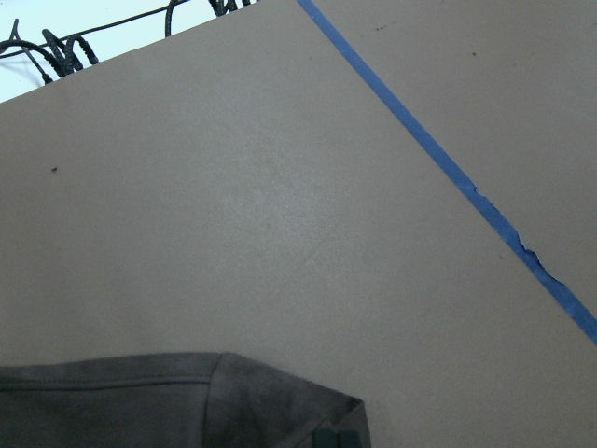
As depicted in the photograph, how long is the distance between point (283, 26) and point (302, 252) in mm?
194

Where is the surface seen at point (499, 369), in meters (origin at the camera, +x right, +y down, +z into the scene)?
(0.098, 0.072, 0.210)

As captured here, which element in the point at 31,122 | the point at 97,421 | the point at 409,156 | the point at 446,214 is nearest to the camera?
the point at 97,421

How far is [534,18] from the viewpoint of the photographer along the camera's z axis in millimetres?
330

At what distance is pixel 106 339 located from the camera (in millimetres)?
223

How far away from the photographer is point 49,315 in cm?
23.0

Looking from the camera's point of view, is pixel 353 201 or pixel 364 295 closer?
pixel 364 295

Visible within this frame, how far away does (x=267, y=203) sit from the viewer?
0.854 ft

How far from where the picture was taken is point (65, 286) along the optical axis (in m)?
0.24

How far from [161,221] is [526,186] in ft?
0.72

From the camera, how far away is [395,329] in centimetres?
22.1

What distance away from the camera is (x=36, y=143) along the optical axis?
290 mm

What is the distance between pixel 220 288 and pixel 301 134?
0.378 ft

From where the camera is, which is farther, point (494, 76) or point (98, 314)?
point (494, 76)

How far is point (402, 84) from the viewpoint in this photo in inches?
11.90

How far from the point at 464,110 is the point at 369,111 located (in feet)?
0.21

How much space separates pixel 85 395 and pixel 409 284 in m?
0.17

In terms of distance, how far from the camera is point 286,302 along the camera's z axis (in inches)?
9.06

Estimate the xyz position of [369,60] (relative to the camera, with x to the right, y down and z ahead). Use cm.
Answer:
(5.1, -11.9, 31.5)

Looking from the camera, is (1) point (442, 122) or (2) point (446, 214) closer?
(2) point (446, 214)

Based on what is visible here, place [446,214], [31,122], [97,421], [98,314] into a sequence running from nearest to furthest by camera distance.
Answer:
1. [97,421]
2. [98,314]
3. [446,214]
4. [31,122]

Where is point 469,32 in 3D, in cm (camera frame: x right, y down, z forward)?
(12.8, -14.4, 32.5)

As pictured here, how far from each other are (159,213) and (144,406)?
108 millimetres
